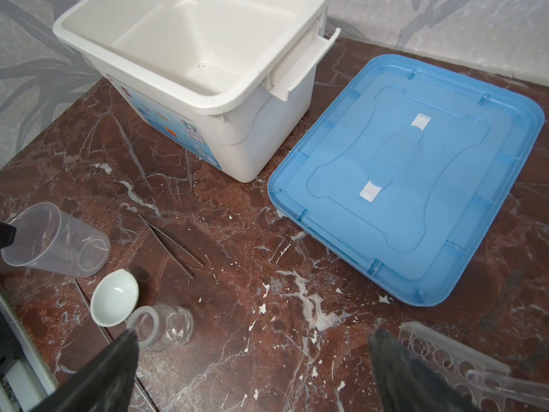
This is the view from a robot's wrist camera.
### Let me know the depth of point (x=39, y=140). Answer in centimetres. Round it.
45 cm

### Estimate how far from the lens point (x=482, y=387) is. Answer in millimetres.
243 mm

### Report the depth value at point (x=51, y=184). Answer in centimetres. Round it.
40 cm

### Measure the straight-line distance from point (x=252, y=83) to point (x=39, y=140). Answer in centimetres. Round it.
54 cm

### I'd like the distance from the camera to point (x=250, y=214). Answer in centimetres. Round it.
34 cm

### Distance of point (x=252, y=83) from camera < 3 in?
Nope

